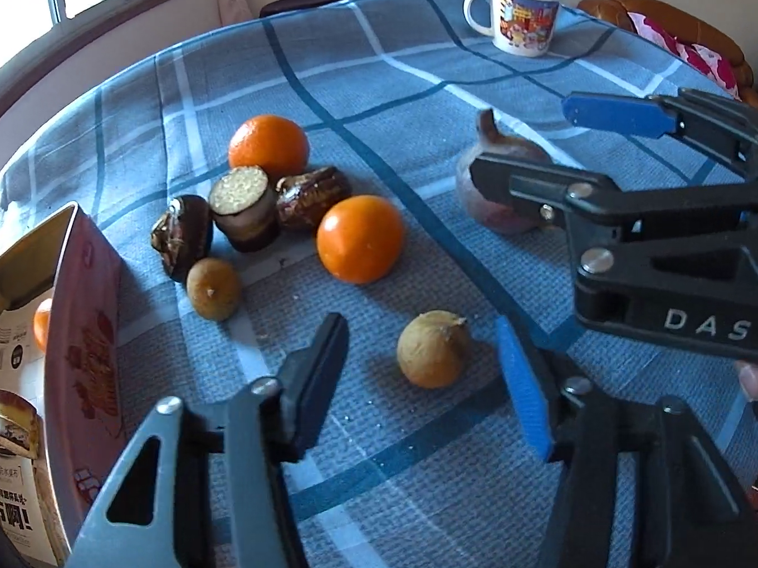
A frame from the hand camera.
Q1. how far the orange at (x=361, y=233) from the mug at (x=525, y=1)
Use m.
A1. 0.341 m.

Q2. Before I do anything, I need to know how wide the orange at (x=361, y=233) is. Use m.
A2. 0.034 m.

